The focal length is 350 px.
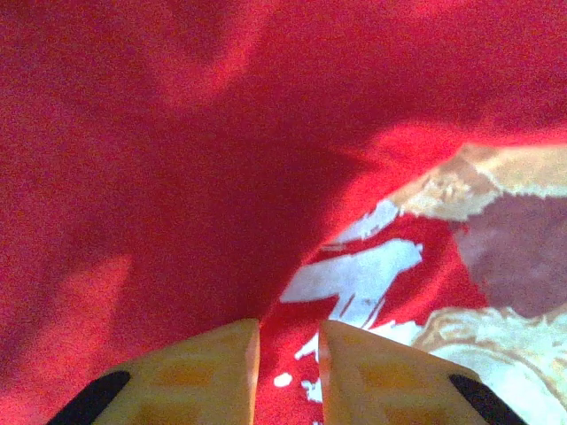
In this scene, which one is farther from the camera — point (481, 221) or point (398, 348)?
point (481, 221)

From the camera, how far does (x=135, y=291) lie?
0.111 metres

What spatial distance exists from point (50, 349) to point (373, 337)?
108mm

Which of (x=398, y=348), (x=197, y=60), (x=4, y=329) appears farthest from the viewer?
(x=4, y=329)

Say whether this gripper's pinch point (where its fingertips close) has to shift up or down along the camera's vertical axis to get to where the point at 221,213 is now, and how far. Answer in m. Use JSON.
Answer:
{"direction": "up", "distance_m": 0.034}

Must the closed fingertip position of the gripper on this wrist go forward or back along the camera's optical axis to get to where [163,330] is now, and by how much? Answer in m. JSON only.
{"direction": "forward", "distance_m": 0.019}

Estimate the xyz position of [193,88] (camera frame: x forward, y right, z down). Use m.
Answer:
(0.095, -0.025, -0.034)

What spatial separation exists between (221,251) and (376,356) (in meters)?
0.054

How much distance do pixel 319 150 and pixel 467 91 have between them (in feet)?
0.137

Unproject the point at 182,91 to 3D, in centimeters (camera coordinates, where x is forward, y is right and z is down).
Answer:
(9.6, -2.8, -3.4)

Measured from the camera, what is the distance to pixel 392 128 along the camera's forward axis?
90 mm

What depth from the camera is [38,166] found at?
10.6 centimetres

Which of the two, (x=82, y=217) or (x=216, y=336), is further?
(x=82, y=217)

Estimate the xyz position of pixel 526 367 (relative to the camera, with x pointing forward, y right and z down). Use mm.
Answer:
(104, 74, 48)

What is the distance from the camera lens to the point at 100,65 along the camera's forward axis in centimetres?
9.7

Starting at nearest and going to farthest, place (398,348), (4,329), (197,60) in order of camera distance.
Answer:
(398,348)
(197,60)
(4,329)

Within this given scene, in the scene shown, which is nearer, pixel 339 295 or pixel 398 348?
pixel 398 348

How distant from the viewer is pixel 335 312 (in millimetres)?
111

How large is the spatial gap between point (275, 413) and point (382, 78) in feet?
0.372

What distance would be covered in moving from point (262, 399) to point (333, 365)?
0.065 m

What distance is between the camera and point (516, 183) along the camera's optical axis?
96mm

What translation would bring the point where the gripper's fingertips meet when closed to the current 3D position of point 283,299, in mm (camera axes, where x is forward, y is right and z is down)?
(20, -1, -5)

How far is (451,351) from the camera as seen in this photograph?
0.108 m

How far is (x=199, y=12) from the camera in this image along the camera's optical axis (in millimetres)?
93

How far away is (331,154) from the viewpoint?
0.095 meters

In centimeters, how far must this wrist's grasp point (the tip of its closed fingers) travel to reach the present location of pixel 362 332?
2.2

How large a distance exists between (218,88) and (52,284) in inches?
3.31
